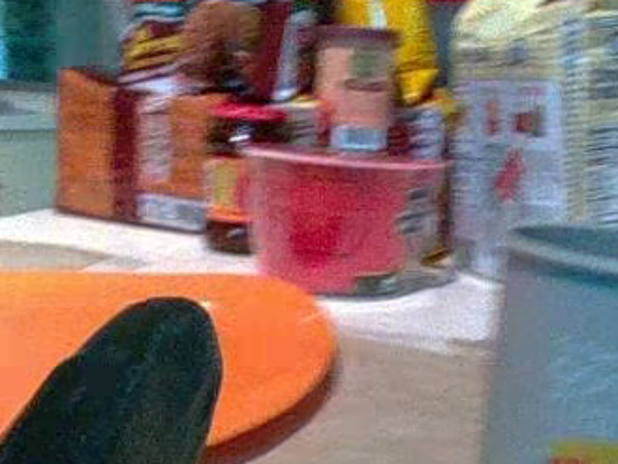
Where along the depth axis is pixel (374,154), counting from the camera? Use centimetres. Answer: 47.5 cm.
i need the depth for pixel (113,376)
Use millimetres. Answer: 76 mm.
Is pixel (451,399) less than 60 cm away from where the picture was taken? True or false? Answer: True.
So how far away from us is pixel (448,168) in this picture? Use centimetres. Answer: 57.3 cm.
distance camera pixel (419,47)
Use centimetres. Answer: 57.9 cm.
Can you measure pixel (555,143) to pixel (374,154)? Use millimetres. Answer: 110 mm.
